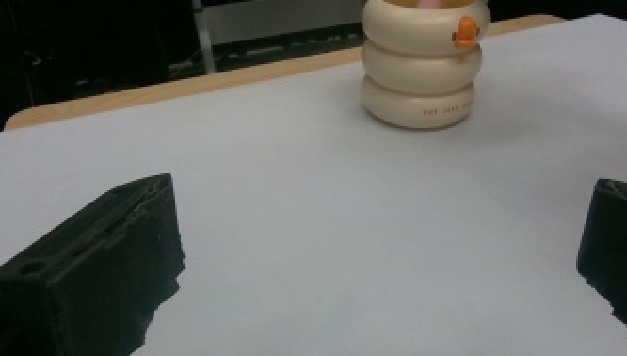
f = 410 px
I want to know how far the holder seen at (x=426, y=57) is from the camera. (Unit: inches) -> 12.2
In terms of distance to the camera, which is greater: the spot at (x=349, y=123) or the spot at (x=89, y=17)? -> spot at (x=89, y=17)
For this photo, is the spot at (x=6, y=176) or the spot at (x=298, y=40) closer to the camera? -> spot at (x=6, y=176)
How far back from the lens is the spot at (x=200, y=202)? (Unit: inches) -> 11.3
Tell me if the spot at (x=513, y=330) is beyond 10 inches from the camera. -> Nope
